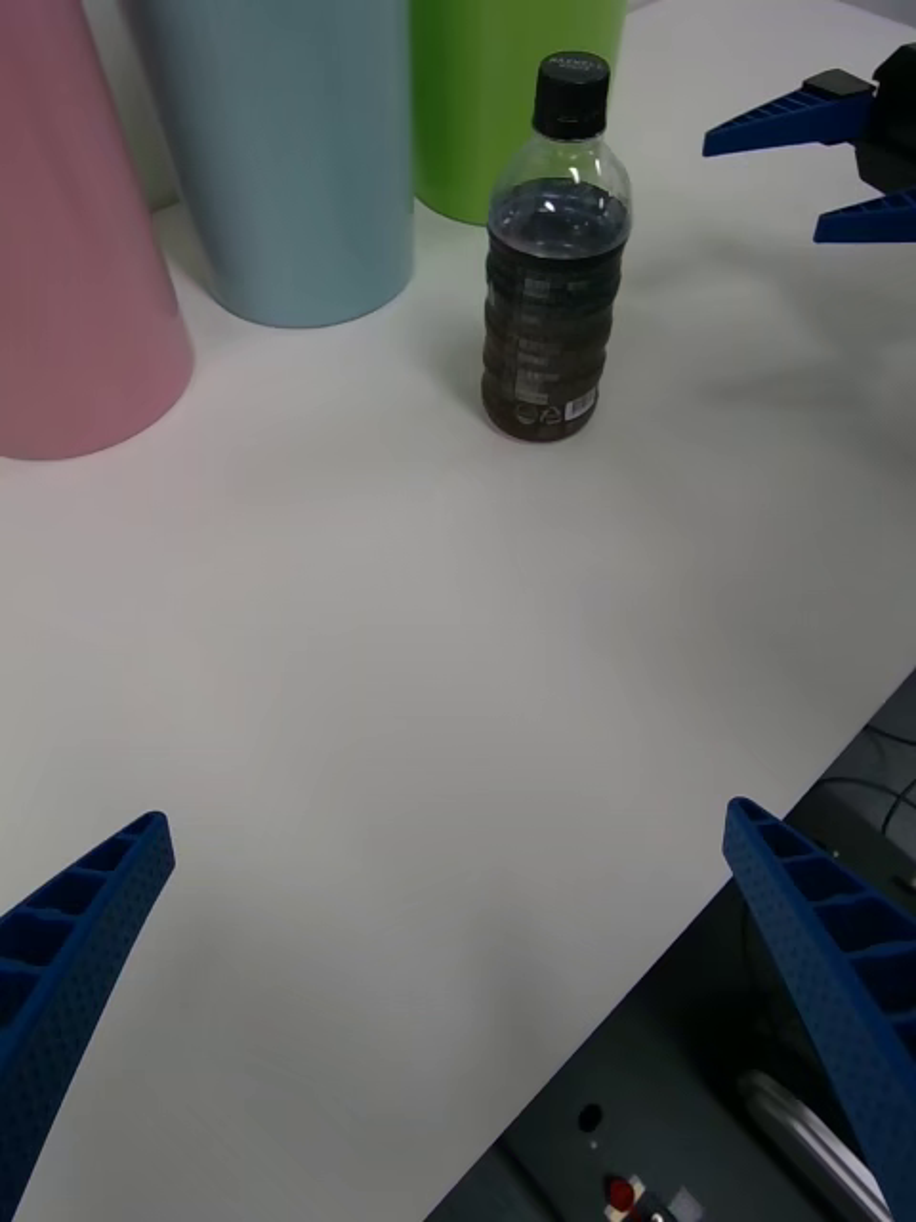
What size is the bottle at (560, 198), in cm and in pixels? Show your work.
Actual span ≈ 18.1 cm
Edge pixels: (551, 439), (566, 51)
Span in pixels = sqrt((566 - 551)^2 + (439 - 51)^2) = 388 px
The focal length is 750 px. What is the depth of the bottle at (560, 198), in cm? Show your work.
Depth = focal length * actual span / span in pixels = 750 * 18.1 / 388 = 35.0 cm
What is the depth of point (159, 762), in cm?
33.3
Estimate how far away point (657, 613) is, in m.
0.373
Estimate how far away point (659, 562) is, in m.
0.390
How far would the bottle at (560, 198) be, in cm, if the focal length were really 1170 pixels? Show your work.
Depth = focal length * actual span / span in pixels = 1170 * 18.1 / 388 = 54.6 cm
